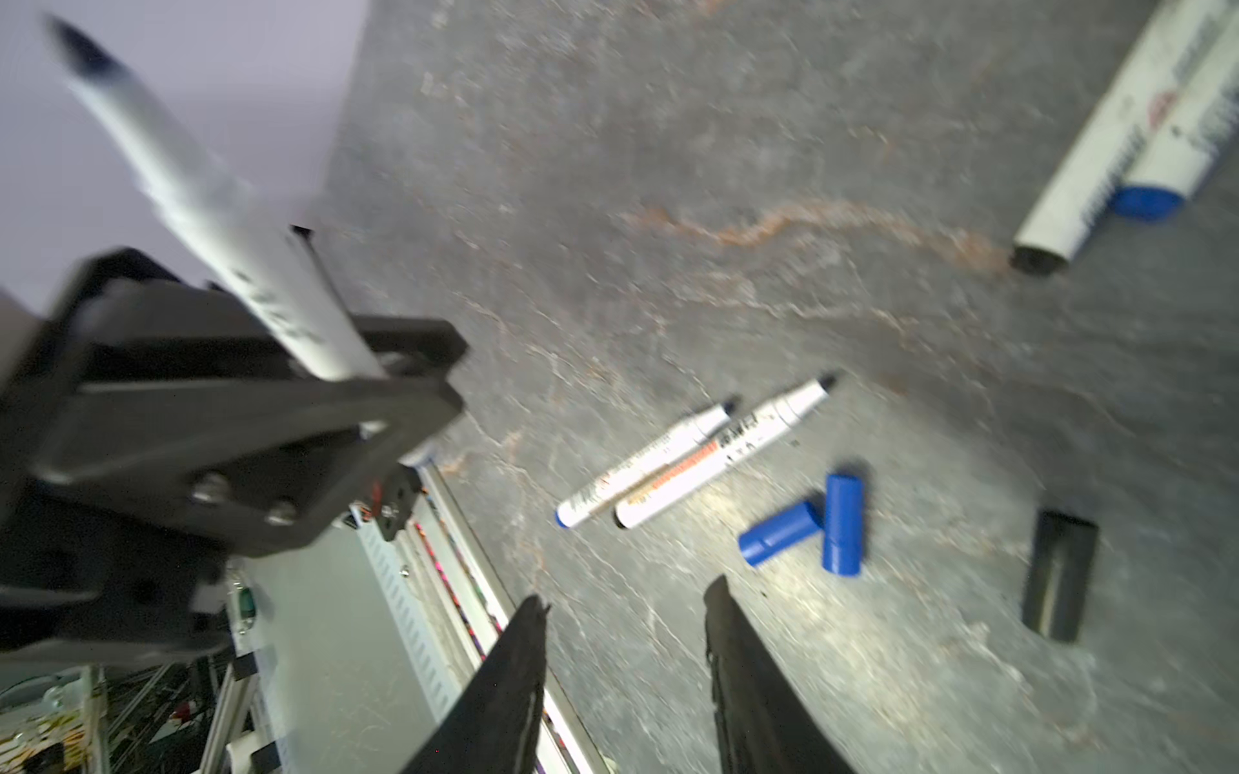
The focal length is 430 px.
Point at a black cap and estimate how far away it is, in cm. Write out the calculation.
Pixel: (1059, 576)
Opposite edges: (1048, 638), (1070, 514)
Size in pixels = sqrt((1070 - 1048)^2 + (638 - 514)^2) = 126 px
True size: about 3.6 cm
Distance from the camera = focal length * true size / size in pixels = 430 * 3.6 / 126 = 12.3 cm
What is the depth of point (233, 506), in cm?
11.7
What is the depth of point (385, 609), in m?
0.39
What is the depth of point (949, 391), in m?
0.15
